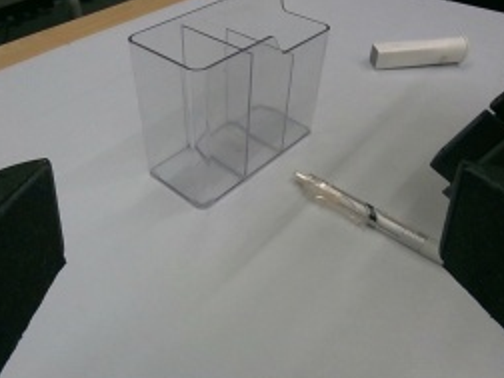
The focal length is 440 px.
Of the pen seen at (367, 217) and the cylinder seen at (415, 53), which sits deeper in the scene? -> The cylinder
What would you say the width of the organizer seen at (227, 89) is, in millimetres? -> 134mm
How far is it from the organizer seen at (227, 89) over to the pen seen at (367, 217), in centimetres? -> 12.1cm
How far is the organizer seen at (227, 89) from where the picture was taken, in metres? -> 0.244m
